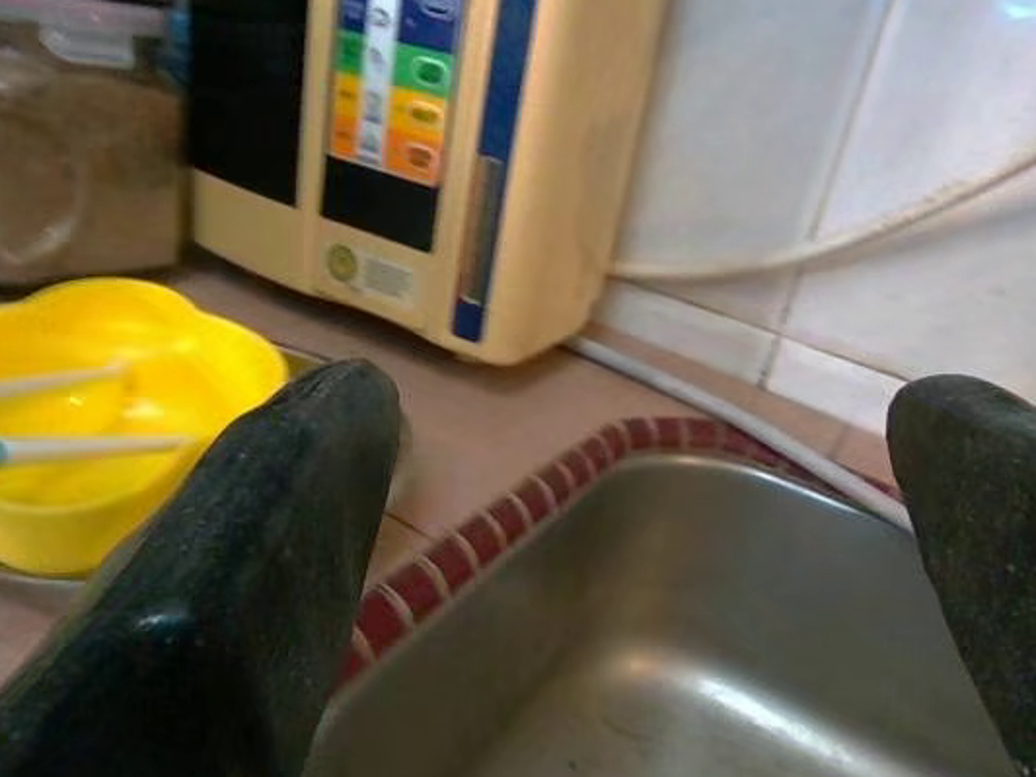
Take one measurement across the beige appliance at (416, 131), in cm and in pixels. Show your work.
Physical size ≈ 24.2 cm
Endpoints: (191, 131), (637, 131)
Apparent size = 637 - 191 = 446 px
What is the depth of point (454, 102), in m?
0.345
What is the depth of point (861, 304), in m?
0.444
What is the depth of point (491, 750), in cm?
35.1
